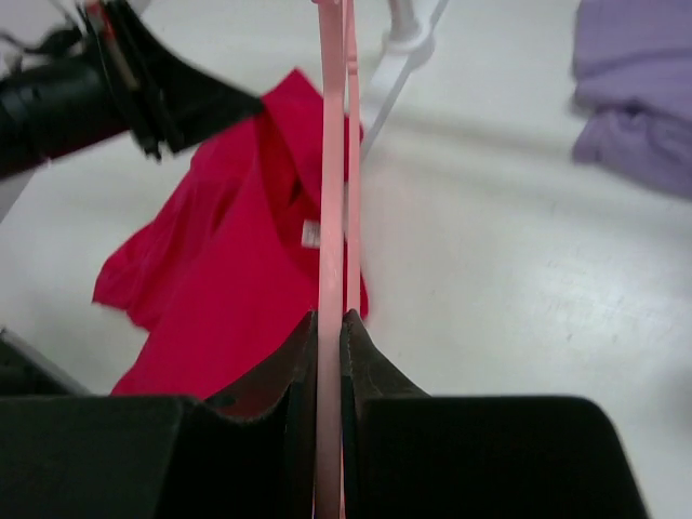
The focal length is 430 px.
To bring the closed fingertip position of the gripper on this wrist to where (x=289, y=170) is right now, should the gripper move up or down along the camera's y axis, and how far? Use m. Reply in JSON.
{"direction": "up", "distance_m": 0.101}

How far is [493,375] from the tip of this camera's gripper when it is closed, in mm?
241

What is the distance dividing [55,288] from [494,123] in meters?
0.571

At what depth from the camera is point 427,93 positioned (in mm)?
466

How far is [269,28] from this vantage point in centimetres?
59.6

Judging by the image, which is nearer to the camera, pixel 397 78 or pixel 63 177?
pixel 397 78

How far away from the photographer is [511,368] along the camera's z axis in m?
0.341

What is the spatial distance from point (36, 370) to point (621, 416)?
60.1cm

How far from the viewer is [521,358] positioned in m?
0.341

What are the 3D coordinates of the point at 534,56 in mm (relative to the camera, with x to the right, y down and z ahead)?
(193, -213, 438)

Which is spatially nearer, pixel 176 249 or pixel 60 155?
pixel 60 155

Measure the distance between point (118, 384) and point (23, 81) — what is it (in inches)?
11.88

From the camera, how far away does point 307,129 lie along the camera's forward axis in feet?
1.178

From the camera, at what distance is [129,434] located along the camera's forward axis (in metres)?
0.032

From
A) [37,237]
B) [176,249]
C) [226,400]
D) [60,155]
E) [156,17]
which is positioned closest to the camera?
[226,400]

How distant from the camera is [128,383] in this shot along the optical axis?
42.2cm

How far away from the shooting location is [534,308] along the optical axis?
35.2cm

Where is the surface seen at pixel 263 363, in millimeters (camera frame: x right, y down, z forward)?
(-19, 23, 96)

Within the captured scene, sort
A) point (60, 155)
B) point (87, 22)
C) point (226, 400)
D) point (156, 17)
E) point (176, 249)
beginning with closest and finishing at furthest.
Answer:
point (226, 400), point (87, 22), point (60, 155), point (176, 249), point (156, 17)

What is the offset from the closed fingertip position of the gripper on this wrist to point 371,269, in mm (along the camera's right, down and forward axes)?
(28, -12, 264)

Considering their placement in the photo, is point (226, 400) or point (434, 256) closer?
point (226, 400)

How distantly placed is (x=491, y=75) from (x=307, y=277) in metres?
0.290

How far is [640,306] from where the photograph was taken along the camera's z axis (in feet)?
1.071

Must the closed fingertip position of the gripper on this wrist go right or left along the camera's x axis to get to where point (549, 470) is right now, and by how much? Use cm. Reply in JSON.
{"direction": "right", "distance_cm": 1.9}

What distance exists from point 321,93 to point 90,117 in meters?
0.307

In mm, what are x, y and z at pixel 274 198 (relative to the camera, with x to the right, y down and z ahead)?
(-67, -58, 386)

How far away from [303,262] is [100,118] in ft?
0.608
